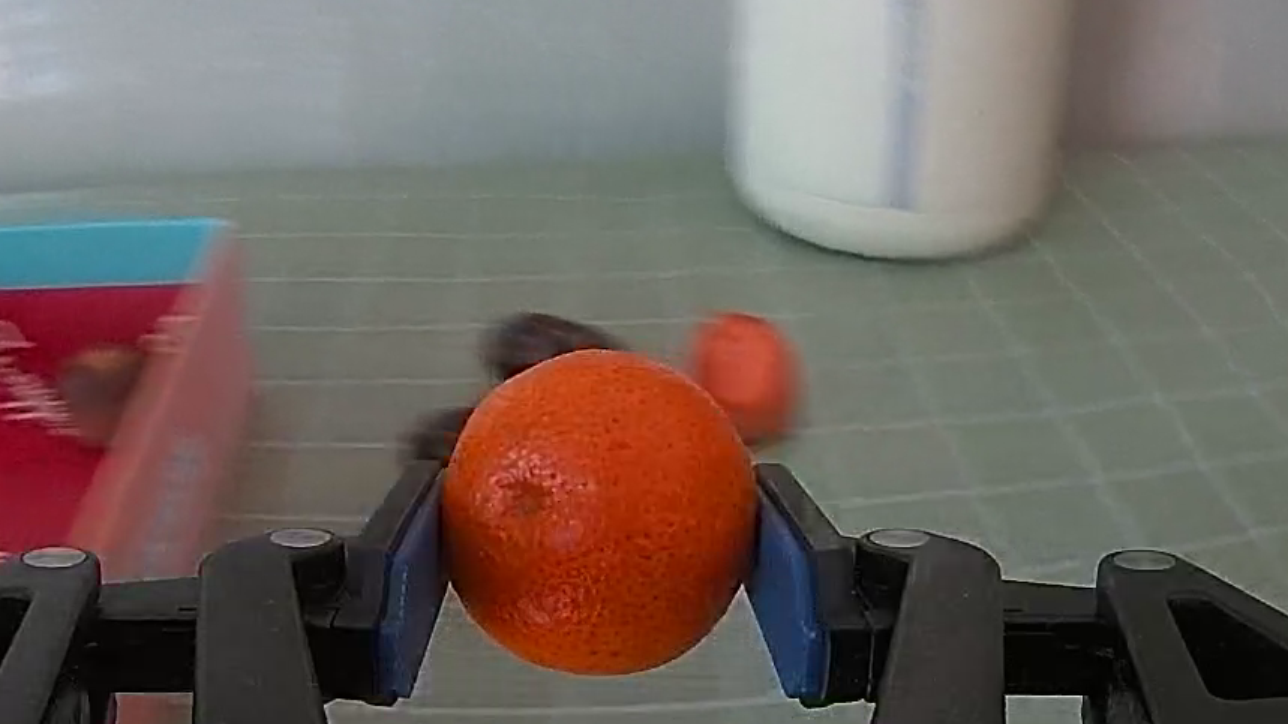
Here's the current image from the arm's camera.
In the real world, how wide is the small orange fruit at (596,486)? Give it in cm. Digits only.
3.6
